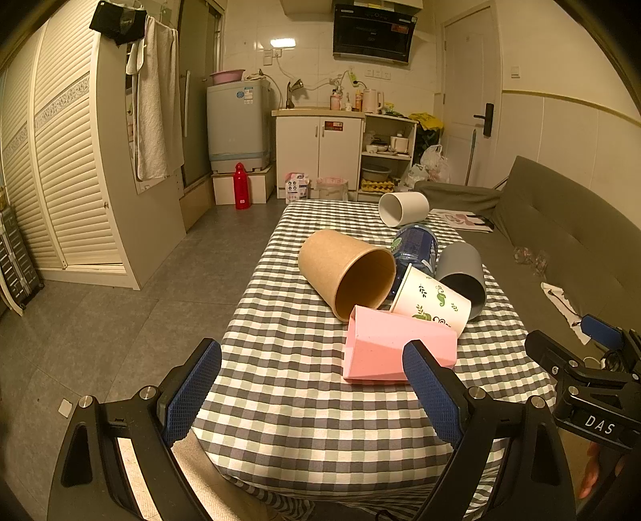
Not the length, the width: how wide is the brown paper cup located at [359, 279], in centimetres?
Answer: Just about 7.7 centimetres.
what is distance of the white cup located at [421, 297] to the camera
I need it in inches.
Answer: 8.8 inches from the camera.
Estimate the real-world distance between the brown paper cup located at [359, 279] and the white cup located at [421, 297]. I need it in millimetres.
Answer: My estimate is 95 millimetres.
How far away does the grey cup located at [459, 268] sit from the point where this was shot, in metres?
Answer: 0.248 metres, roughly.
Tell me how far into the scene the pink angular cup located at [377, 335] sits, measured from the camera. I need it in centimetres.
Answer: Looks like 18.1 centimetres.
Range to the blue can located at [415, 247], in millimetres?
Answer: Around 287 millimetres.
